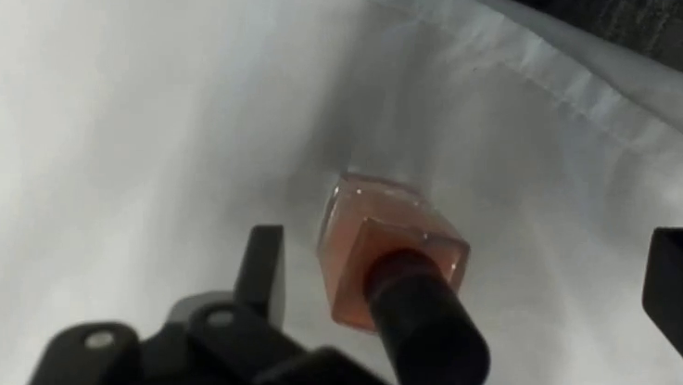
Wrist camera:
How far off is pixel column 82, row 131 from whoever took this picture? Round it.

7 inches

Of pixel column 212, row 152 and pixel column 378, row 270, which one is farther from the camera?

pixel column 212, row 152

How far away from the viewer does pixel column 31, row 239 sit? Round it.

7 inches

